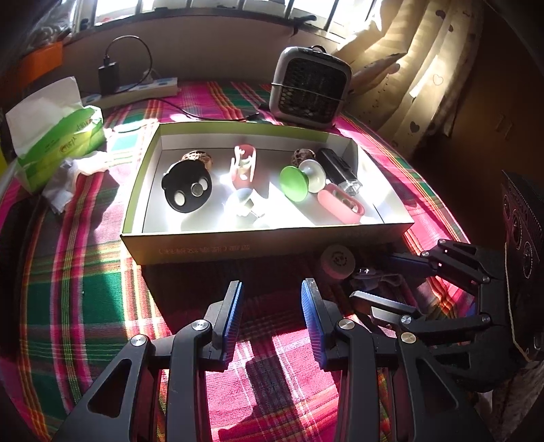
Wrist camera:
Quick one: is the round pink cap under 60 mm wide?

yes

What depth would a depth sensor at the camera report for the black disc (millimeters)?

The depth is 150 mm.

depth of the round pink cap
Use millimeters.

The round pink cap sits about 147 mm away.

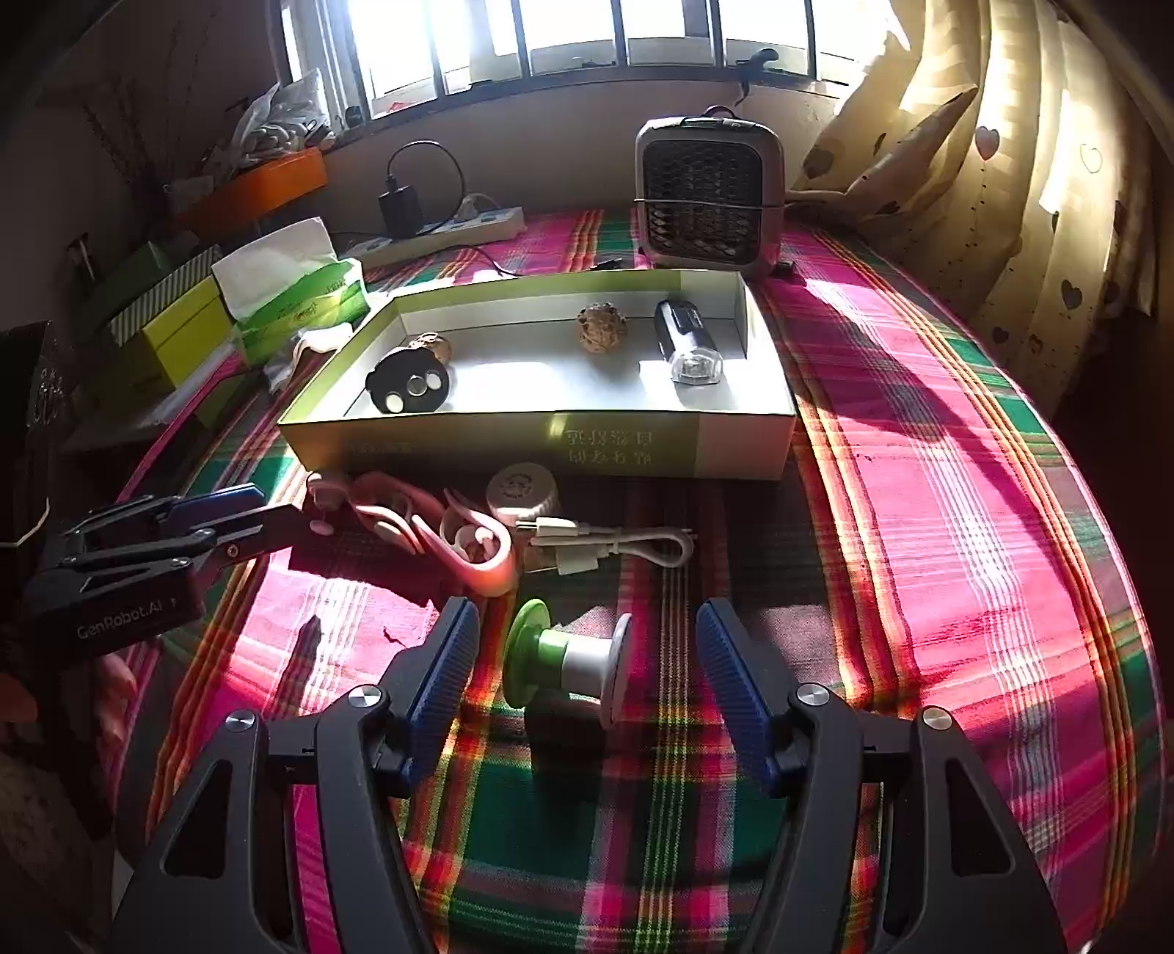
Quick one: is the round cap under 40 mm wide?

yes

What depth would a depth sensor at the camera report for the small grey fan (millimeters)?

The depth is 275 mm.

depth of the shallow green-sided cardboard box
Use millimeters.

The shallow green-sided cardboard box sits about 178 mm away.

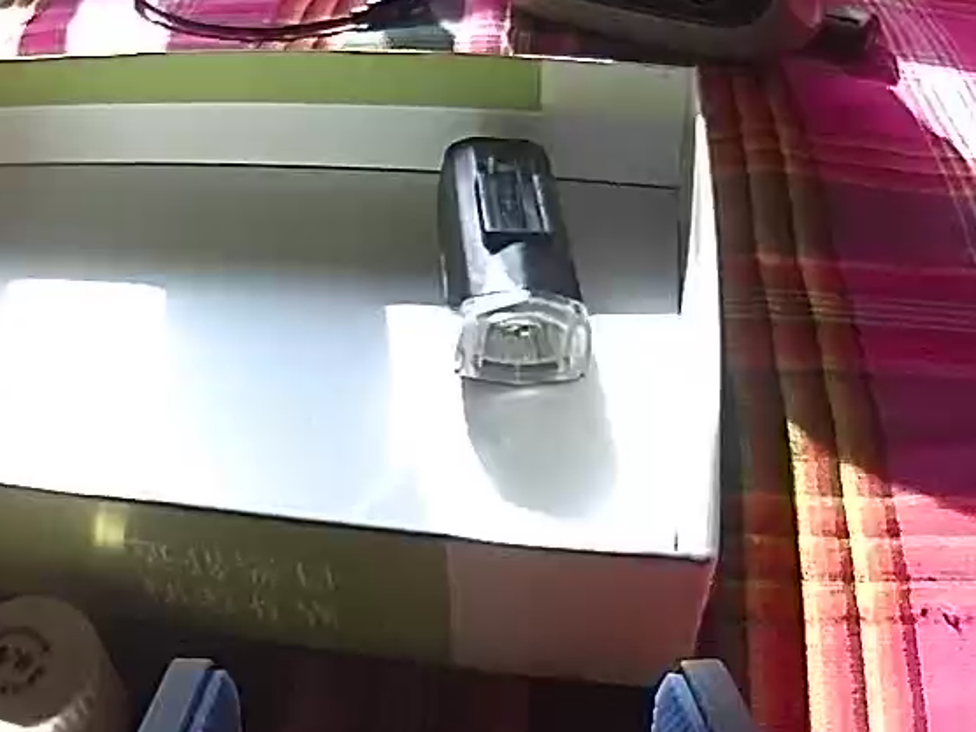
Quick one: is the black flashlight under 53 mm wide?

yes

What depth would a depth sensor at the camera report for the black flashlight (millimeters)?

The depth is 215 mm.

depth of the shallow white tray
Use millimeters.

The shallow white tray sits about 156 mm away.

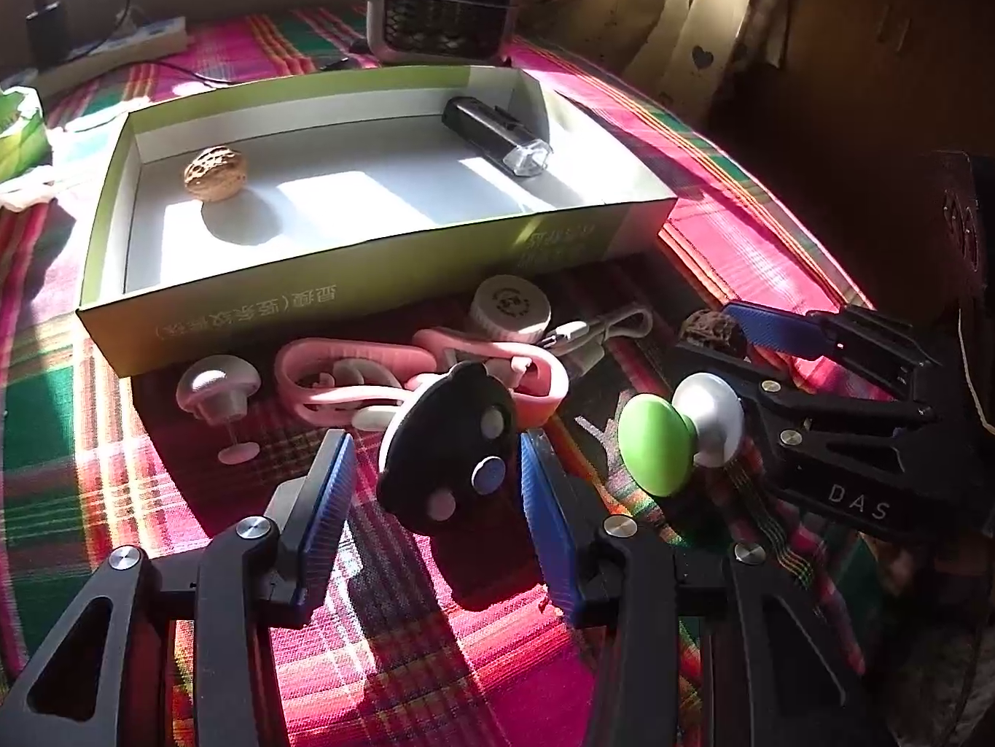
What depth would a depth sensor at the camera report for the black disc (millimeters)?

The depth is 105 mm.

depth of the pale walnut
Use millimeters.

The pale walnut sits about 166 mm away.

